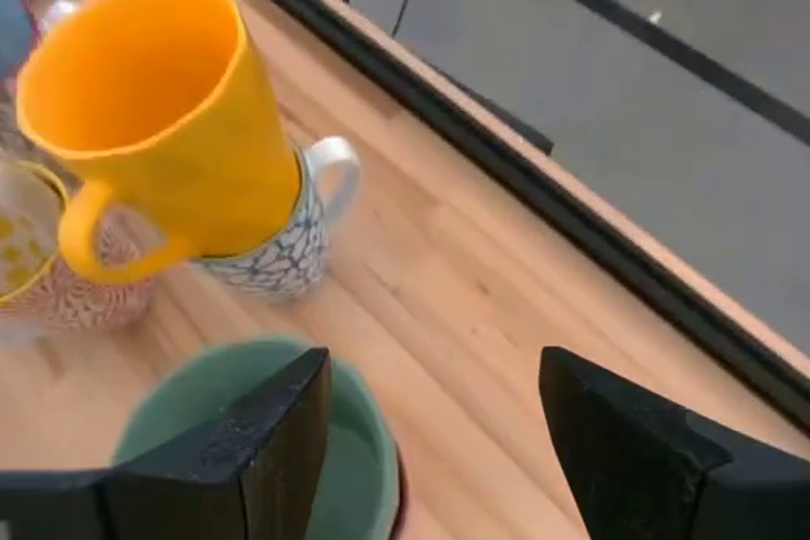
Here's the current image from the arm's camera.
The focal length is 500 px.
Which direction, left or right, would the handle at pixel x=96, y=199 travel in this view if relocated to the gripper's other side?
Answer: right
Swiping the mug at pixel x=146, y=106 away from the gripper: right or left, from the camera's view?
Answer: left
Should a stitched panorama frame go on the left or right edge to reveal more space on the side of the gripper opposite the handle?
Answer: right
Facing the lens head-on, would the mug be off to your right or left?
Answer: right
